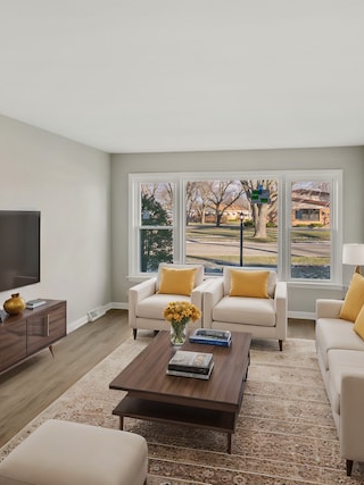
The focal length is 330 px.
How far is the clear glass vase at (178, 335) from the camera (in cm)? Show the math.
Opposite edges: (178, 321), (178, 346)
Actual size ~ 22.4 cm
Apparent size = 346 - 321 = 25 px
Depth = focal length * actual size / apparent size = 330 * 22.4 / 25 = 295.7 cm
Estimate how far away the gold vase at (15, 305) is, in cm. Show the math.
Opposite edges: (5, 311), (23, 299)
Actual size ~ 21.4 cm
Apparent size = sqrt((23 - 5)**2 + (311 - 299)**2) = 22 px
Depth = focal length * actual size / apparent size = 330 * 21.4 / 22 = 321.0 cm
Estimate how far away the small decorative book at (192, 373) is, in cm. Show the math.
Opposite edges: (165, 373), (212, 370)
Actual size ~ 34.1 cm
Apparent size = sqrt((212 - 165)**2 + (373 - 370)**2) = 47 px
Depth = focal length * actual size / apparent size = 330 * 34.1 / 47 = 239.4 cm
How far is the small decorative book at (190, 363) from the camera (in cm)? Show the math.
Opposite edges: (169, 360), (212, 365)
Actual size ~ 31.7 cm
Apparent size = sqrt((212 - 169)**2 + (365 - 360)**2) = 43 px
Depth = focal length * actual size / apparent size = 330 * 31.7 / 43 = 243.3 cm
